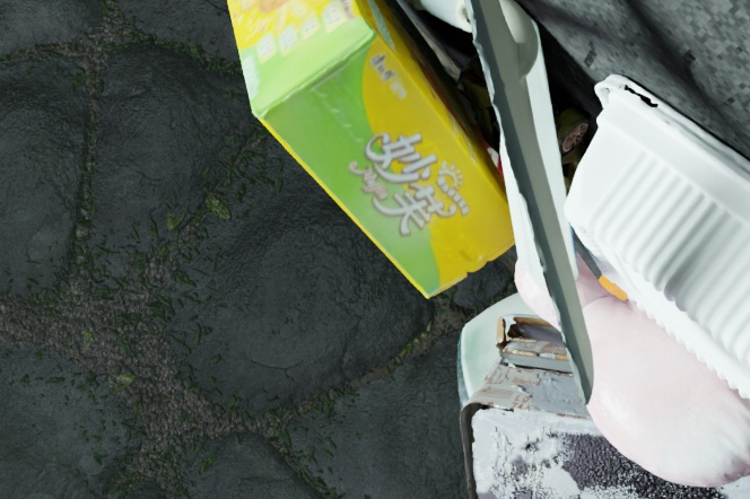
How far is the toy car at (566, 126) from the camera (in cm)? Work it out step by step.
Edges: (459, 72), (589, 143)
Real size: about 8.4 cm
Size in pixels = sqrt((589 - 459)^2 + (143 - 72)^2) = 148 px
Focal length: about 1040 px
Depth = focal length * real size / size in pixels = 1040 * 8.4 / 148 = 59.0 cm
